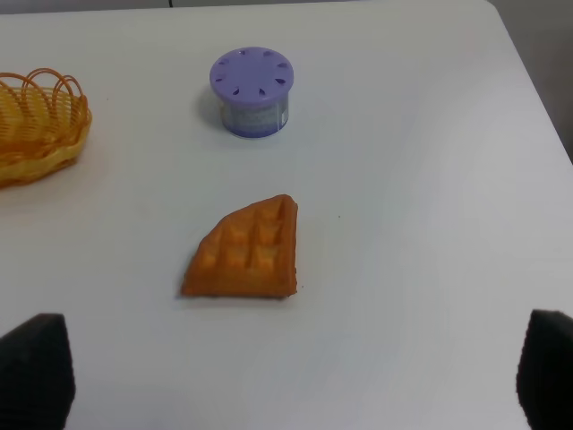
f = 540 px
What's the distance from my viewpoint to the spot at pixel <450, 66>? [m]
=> 0.586 m
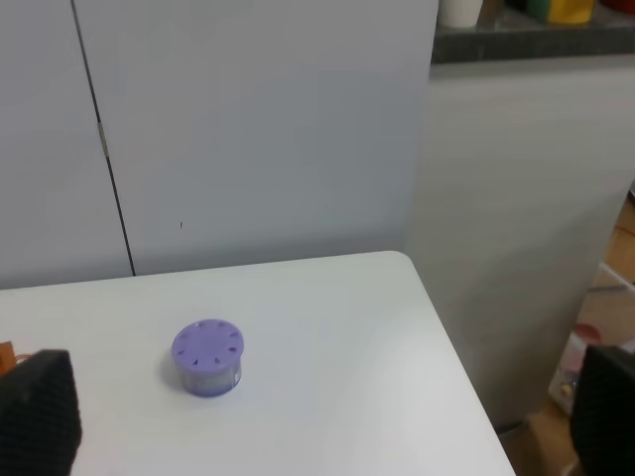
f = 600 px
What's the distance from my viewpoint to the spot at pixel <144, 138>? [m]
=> 0.721 m
